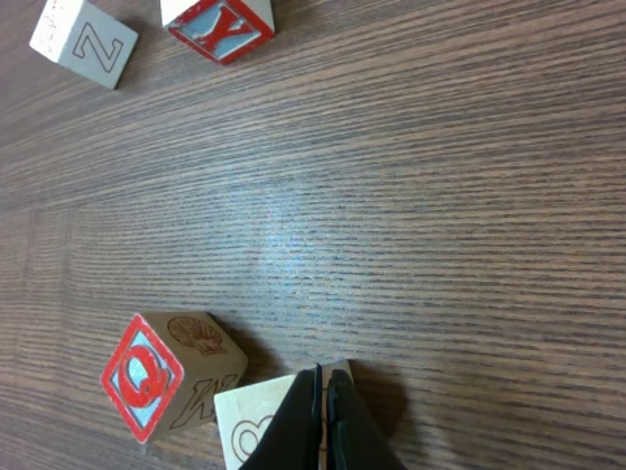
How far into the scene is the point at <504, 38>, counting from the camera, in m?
0.120 meters
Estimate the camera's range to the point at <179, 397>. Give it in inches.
5.0 inches
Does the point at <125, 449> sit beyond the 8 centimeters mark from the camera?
yes
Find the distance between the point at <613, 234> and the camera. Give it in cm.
10.0 centimeters
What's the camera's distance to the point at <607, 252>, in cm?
10.0 centimeters
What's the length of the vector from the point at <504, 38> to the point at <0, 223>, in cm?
28.0 centimeters
